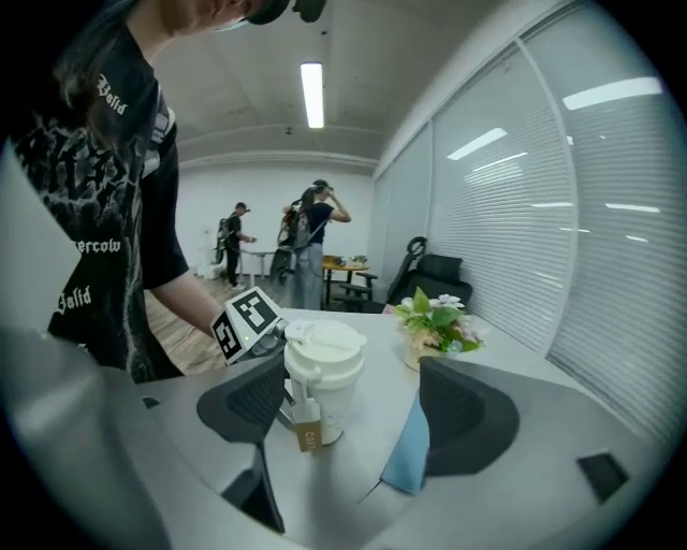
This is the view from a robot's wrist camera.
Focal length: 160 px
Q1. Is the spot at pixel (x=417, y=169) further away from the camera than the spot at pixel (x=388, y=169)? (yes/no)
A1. No

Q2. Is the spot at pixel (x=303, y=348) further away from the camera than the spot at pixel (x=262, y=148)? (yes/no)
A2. No

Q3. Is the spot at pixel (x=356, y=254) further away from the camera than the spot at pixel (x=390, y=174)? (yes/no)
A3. Yes

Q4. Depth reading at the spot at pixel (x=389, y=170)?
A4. Somewhere near 8.0 ft.

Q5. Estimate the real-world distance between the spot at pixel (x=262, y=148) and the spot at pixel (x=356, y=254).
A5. Straight line: 11.0 ft.

